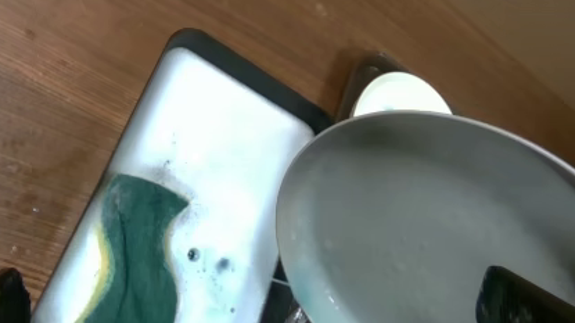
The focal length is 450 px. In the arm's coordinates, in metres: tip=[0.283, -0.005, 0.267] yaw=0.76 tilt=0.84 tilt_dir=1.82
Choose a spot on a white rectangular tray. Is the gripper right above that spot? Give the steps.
White rectangular tray: pixel (214, 146)
Where the gripper would land: (69, 256)
Error right in the image ≈ 0.111 m
Error up in the image ≈ 0.097 m
Image right, in the arm's axes = (cos(yaw), sin(yaw)) = (cos(0.76), sin(0.76)) = (0.725, 0.689)
Image up, in the arm's axes = (-sin(yaw), cos(yaw)) = (-0.689, 0.725)
Move = error right × image right + error up × image up = 0.111 × (0.725, 0.689) + 0.097 × (-0.689, 0.725) = (0.014, 0.147) m
Target = tip + move = (0.283, -0.005) + (0.014, 0.147) = (0.297, 0.142) m
Distance to move = √(0.014² + 0.147²) = 0.148 m
Lined up (within 0.02 m)? 0.148 ≥ 0.02, so no
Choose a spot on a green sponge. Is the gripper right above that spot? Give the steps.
Green sponge: pixel (135, 257)
Where the gripper would land: (69, 256)
Error right in the image ≈ 0.047 m
Error up in the image ≈ 0.000 m
Image right, in the arm's axes = (cos(yaw), sin(yaw)) = (cos(0.76), sin(0.76)) = (0.725, 0.689)
Image up, in the arm's axes = (-sin(yaw), cos(yaw)) = (-0.689, 0.725)
Move = error right × image right + error up × image up = 0.047 × (0.725, 0.689) + 0.000 × (-0.689, 0.725) = (0.034, 0.032) m
Target = tip + move = (0.283, -0.005) + (0.034, 0.032) = (0.317, 0.027) m
Distance to move = √(0.034² + 0.032²) = 0.047 m
Lined up (within 0.02 m)? 0.047 ≥ 0.02, so no
